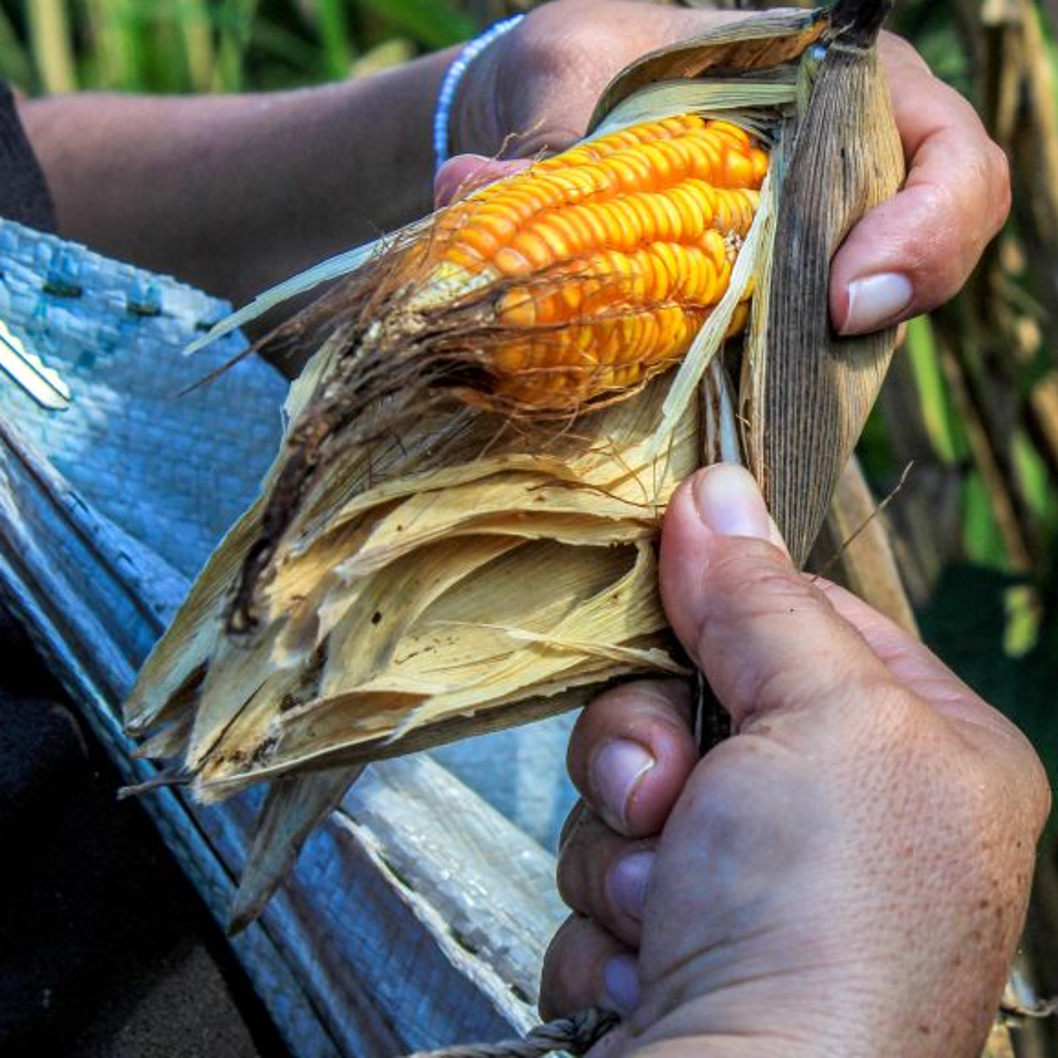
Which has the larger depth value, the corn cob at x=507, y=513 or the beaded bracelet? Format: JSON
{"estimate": "beaded bracelet"}
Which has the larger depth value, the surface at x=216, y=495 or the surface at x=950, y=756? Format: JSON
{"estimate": "surface at x=216, y=495"}
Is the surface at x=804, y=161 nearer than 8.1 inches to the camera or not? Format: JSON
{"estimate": false}
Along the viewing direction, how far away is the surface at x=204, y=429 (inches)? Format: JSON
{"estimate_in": 20.0}
